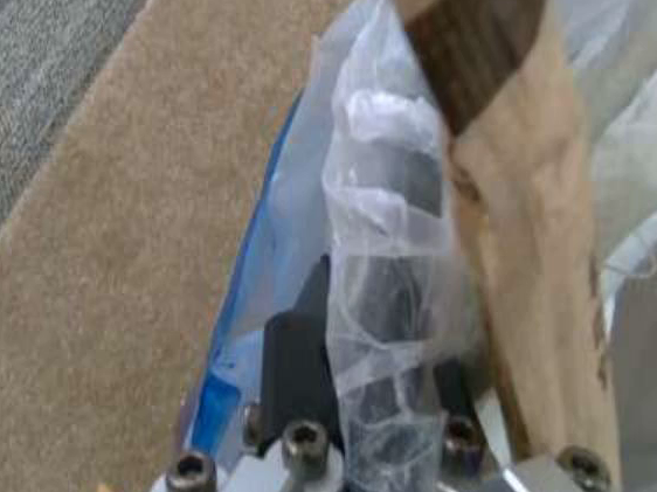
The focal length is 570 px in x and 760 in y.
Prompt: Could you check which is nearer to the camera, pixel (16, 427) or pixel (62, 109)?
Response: pixel (16, 427)

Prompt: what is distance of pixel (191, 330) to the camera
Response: 403 mm

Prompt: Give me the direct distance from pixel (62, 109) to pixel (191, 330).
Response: 177 mm

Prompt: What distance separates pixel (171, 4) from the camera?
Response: 520 mm

